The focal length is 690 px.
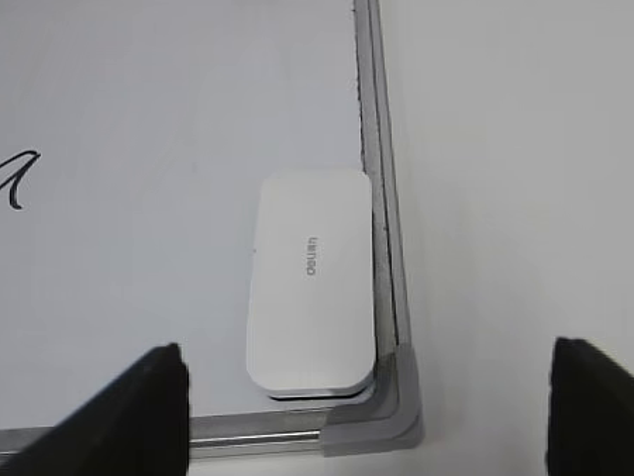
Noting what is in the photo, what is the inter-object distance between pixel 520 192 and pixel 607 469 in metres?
0.335

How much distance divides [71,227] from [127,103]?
107mm

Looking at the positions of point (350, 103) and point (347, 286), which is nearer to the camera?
point (347, 286)

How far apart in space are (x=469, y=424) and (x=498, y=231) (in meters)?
0.119

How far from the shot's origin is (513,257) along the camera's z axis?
1.259 ft

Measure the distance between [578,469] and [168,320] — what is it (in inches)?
11.87

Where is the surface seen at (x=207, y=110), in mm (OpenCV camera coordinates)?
(-73, -86, 476)

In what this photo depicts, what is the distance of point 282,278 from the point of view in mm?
362

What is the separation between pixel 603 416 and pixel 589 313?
0.287 meters

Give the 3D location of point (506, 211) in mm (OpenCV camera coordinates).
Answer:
(112, -16, 403)

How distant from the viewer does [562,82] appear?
1.522 feet

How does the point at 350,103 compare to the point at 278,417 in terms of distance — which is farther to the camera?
the point at 350,103

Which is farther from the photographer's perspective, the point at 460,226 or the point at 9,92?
the point at 9,92

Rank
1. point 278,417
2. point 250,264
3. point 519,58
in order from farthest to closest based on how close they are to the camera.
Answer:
point 519,58 > point 250,264 > point 278,417

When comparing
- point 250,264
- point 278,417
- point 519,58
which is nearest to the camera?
point 278,417

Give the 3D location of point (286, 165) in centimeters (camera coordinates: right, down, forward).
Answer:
(-1.9, -4.5, 43.3)

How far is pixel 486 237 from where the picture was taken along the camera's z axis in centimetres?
39.3

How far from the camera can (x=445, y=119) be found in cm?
45.4

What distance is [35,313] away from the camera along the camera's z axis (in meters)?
0.390

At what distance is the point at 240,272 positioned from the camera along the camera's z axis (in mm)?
392

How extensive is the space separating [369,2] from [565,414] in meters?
0.473

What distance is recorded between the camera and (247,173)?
437mm

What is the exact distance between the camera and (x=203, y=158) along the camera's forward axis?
1.471 feet
